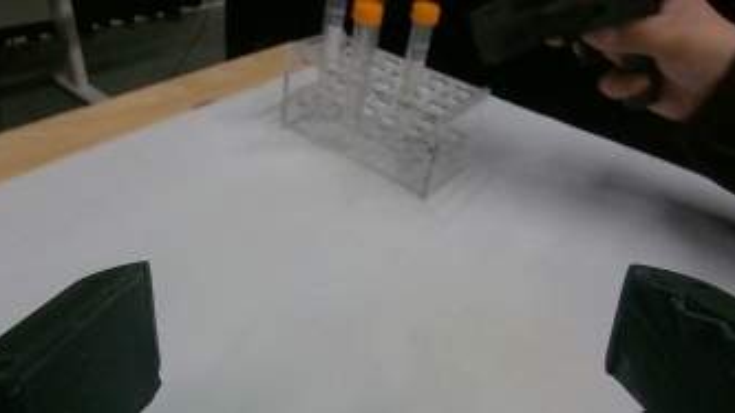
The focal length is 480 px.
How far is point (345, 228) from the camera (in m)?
0.35
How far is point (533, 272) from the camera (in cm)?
34.2
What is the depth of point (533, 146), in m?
0.49
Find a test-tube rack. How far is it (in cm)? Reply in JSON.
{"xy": [400, 135], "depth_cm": 38.4}
